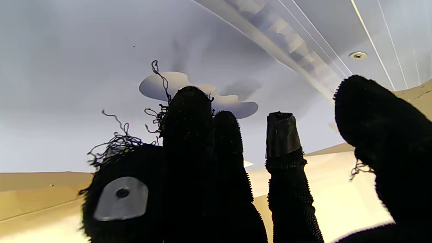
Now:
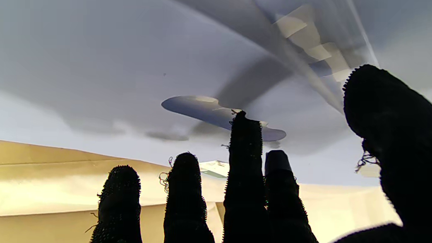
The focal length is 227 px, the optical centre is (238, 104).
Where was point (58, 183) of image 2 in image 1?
[54, 228]
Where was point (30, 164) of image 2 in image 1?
[21, 215]
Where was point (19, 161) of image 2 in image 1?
[8, 215]
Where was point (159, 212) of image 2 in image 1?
hidden
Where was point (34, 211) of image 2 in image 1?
out of view
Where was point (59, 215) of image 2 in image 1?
out of view
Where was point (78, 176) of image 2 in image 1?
[74, 216]
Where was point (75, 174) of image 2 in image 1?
[71, 215]
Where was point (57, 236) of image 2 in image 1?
out of view
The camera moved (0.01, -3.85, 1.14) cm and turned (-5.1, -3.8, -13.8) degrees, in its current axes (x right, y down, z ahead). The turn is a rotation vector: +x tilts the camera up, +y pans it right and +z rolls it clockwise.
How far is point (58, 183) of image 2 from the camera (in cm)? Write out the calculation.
In image 1: (54, 228)
Lens distortion: small
Corrected for the turn = (54, 228) rotated by (5.1, 3.8, 13.8) degrees = (64, 157)
Disparity in y = 157 - 183 = -26 px
Pixels from centre = 157 - 104 = 53 px
Depth = (focal length · move down - pixels from centre · move ahead) / disparity = (227 · (-3.85) - 53 · 1.14) / (-26) = (-873.95 - 60.42) / (-26) = -934.37 / (-26) = 35.9 cm
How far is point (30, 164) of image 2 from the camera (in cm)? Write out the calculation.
In image 1: (21, 215)
Lens distortion: small
Corrected for the turn = (21, 215) rotated by (5.1, 3.8, 13.8) degrees = (38, 138)
Disparity in y = 138 - 164 = -26 px
Pixels from centre = 138 - 104 = 34 px
Depth = (focal length · move down - pixels from centre · move ahead) / disparity = (227 · (-3.85) - 34 · 1.14) / (-26) = (-873.95 - 38.76) / (-26) = -912.71 / (-26) = 35.1 cm
